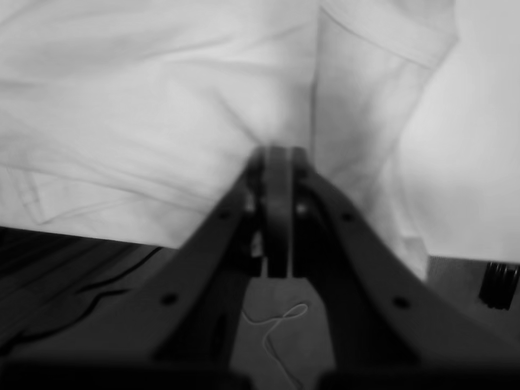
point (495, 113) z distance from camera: 6 in
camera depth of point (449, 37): 6 in
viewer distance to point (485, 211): 7 in
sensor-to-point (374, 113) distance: 6 in
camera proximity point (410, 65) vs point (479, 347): point (479, 347)
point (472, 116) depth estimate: 6 in
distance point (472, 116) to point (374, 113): 2 in
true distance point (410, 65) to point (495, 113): 2 in
